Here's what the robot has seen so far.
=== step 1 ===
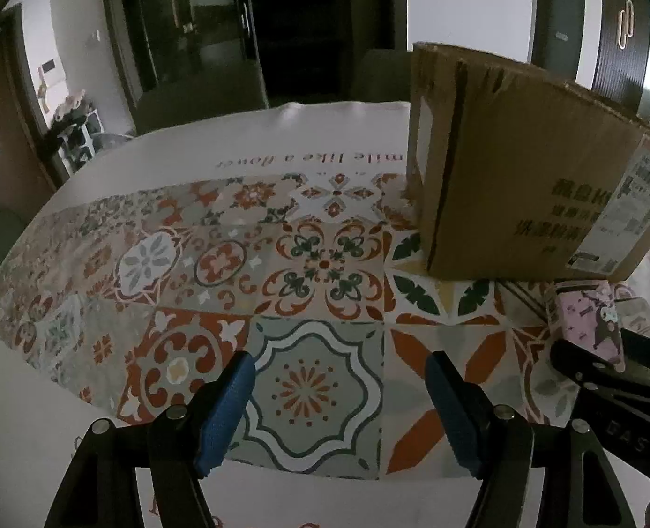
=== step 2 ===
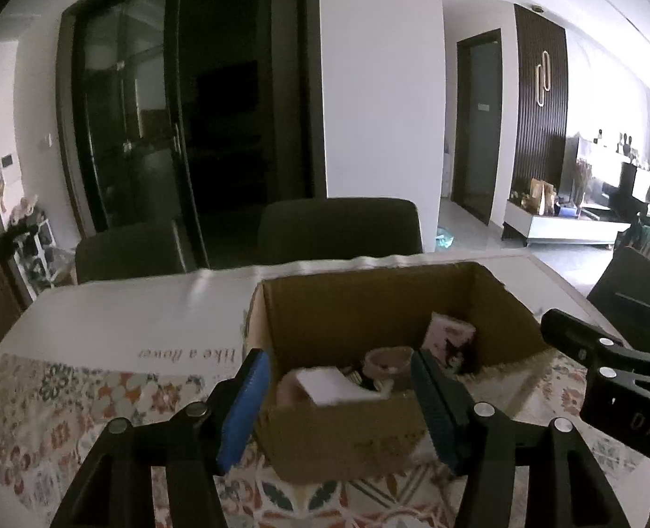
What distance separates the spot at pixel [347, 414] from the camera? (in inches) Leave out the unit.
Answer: 6.0
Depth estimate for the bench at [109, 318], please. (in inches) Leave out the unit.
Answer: 18.5
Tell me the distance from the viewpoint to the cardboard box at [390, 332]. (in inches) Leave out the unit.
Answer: 12.2
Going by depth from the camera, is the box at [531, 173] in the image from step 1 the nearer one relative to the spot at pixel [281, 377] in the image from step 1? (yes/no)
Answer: yes
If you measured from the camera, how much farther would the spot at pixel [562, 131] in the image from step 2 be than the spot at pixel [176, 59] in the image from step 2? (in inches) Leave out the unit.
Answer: 30.8
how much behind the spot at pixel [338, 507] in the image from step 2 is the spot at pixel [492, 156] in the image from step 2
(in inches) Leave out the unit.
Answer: 89.2
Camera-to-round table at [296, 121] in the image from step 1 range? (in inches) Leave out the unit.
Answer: 18.0
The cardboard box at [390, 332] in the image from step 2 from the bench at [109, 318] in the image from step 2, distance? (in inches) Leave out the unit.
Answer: 21.6
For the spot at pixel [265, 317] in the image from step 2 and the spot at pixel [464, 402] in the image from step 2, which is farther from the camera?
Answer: spot at pixel [265, 317] in the image from step 2
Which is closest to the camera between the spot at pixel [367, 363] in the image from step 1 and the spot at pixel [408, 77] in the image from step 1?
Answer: spot at pixel [367, 363] in the image from step 1
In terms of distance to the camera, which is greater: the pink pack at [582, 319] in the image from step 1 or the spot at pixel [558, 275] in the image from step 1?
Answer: spot at pixel [558, 275] in the image from step 1
